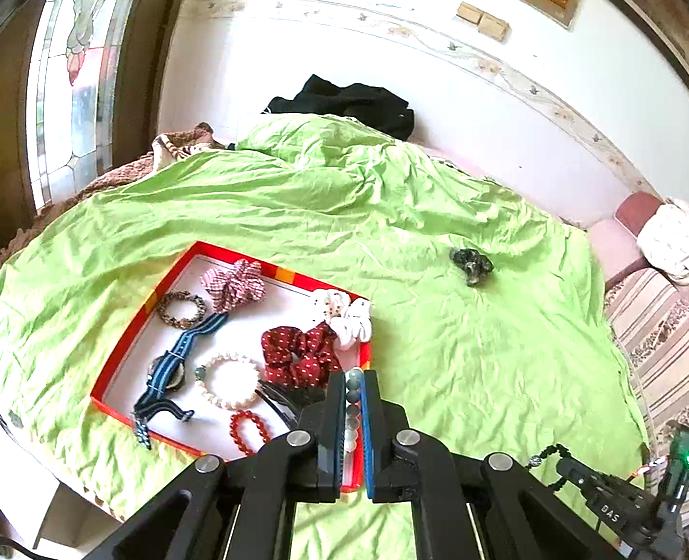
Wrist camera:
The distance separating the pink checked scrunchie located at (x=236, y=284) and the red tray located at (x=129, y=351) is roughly 15.3 centimetres.
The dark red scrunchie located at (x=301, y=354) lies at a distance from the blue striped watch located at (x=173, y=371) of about 14.1 centimetres.
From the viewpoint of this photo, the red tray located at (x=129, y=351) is 25.2 centimetres away.
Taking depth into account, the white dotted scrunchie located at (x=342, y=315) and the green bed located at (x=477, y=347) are 24.9 centimetres apart.
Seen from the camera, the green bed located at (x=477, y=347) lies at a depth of 45.9 centimetres.
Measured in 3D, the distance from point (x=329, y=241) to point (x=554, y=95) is 92.2 centimetres.
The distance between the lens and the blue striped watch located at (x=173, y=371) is 25.0 centimetres.
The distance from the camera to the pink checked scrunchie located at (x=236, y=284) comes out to 34.3 centimetres.
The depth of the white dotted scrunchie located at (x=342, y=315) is 38.6 centimetres.
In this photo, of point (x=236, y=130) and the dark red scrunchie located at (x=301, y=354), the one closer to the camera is the dark red scrunchie located at (x=301, y=354).
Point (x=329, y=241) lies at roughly 55.4 centimetres from the camera.
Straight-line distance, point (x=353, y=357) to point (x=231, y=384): 15.3 centimetres.
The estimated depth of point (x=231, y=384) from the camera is 27.5 centimetres.
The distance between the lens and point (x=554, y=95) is 66.2 centimetres.
